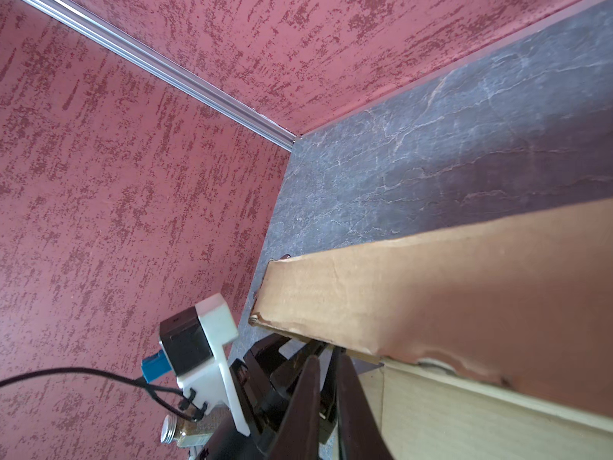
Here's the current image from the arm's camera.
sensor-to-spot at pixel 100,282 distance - 571mm
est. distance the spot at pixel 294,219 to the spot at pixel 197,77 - 384mm
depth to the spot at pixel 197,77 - 609mm
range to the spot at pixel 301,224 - 533mm
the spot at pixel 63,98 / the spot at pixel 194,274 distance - 413mm
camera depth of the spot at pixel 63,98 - 527mm
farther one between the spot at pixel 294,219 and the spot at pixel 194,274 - the spot at pixel 194,274
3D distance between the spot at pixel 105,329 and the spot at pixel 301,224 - 465mm
